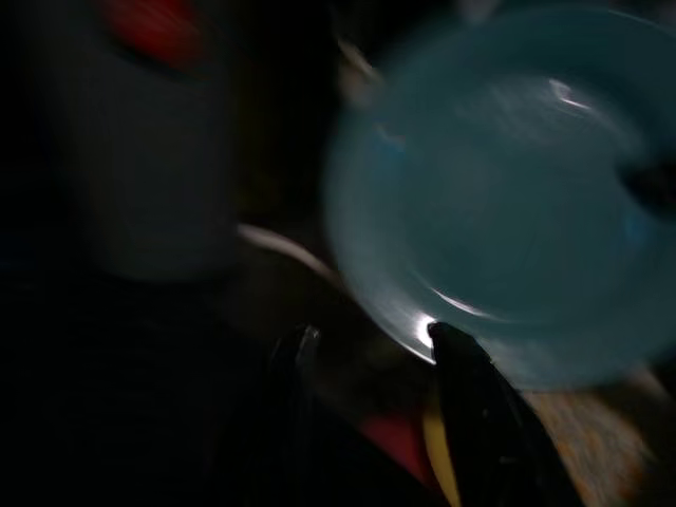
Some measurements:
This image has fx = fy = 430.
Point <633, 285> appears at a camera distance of 22.4 cm.
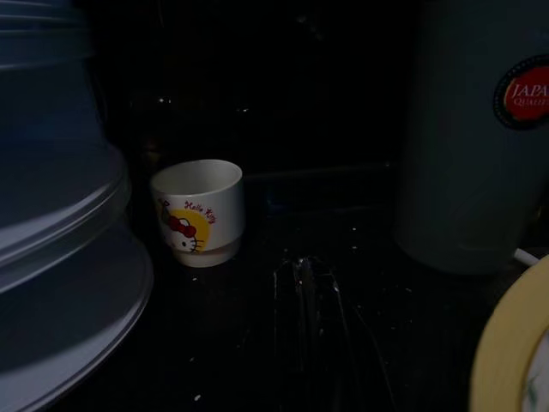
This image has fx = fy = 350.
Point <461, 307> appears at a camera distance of 29.2 cm.
